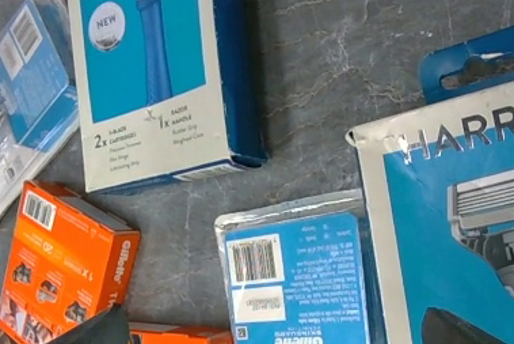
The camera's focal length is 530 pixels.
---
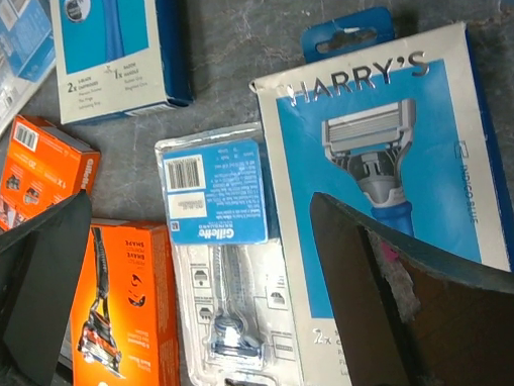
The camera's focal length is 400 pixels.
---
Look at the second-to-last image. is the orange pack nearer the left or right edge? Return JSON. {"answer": "left"}
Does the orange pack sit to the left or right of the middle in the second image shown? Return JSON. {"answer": "left"}
